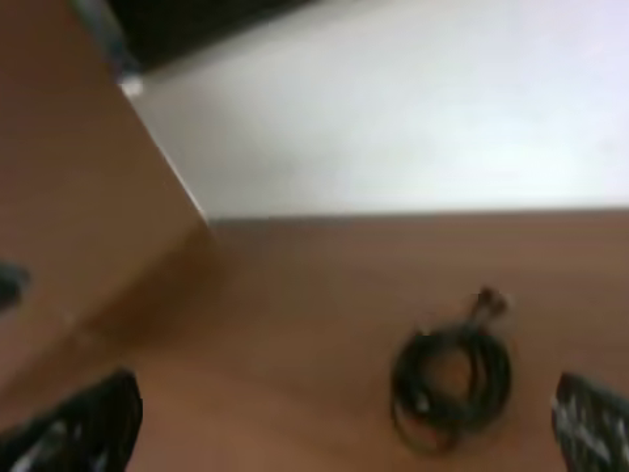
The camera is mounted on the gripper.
est. distance the point at (368, 248) to the point at (586, 290) (centimeters):
35.5
real distance the point at (91, 199) to the point at (627, 184) (centimeters):
105.2
proximity winner the point at (368, 248) vs the point at (627, 184):
point at (627, 184)
lens-to-point at (586, 290) distance (centimeters):
48.5
the point at (91, 199) depth from viewpoint (centimeters):
101.2
distance from camera to the point at (324, 338) (centimeters):
60.5
